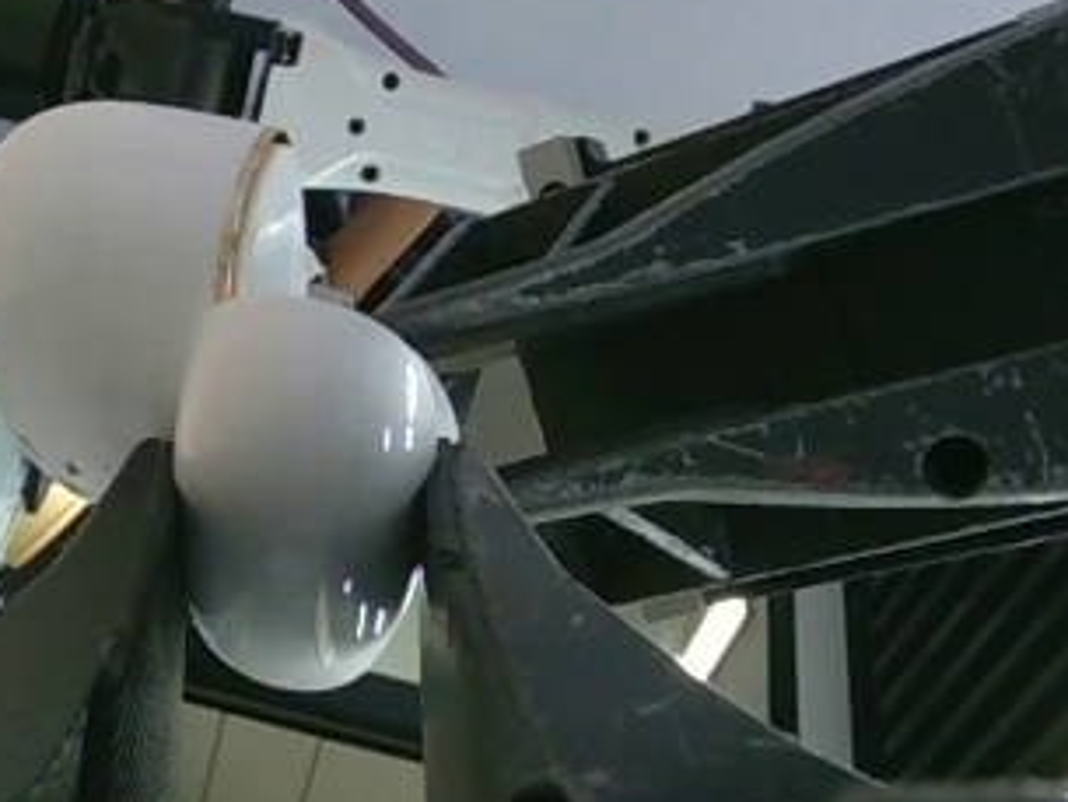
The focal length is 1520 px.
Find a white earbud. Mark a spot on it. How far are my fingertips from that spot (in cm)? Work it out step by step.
Where the fingertips would meet: pixel (311, 481), depth ≈ 14.9 cm
White earbud: pixel (313, 422), depth ≈ 12.2 cm
Forward = object depth − fingertip depth = 12.2 − 14.9 = -2.7 cm
Right of the fingertips ≈ 0.0 cm
Down from the fingertips ≈ -0.8 cm
Distance = √(forward² + right² + down²) = √((-2.7)² + 0.0² + (-0.8)²) = 2.8 cm
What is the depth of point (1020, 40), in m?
0.199
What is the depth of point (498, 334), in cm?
18.2
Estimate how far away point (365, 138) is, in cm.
57.8
